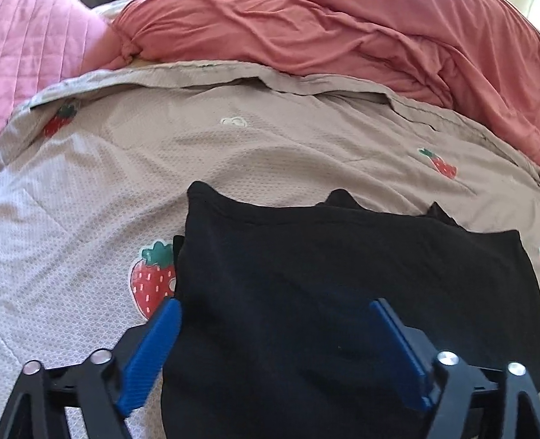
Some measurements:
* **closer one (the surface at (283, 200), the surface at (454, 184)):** the surface at (283, 200)
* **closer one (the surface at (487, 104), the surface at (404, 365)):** the surface at (404, 365)
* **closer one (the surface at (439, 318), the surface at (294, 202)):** the surface at (439, 318)
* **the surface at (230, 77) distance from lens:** 14.6 inches
